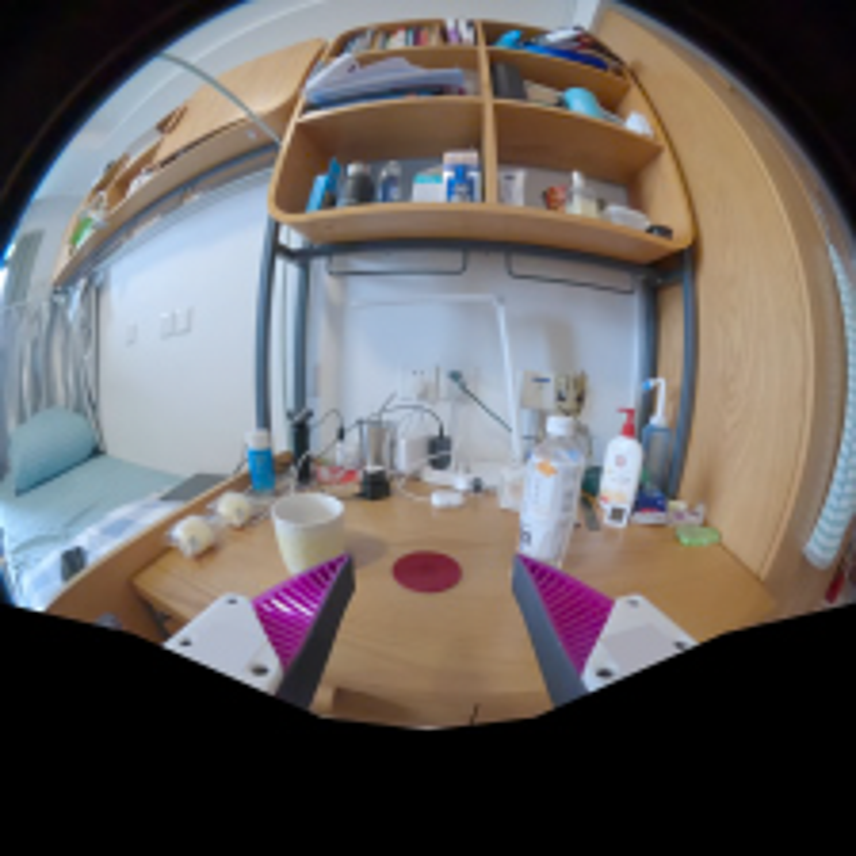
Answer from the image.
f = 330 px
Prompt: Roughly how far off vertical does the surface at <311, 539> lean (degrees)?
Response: 8°

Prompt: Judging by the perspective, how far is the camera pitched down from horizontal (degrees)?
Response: 13°

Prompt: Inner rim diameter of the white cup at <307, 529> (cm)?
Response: 8.5 cm

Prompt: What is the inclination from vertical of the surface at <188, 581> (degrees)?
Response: 90°

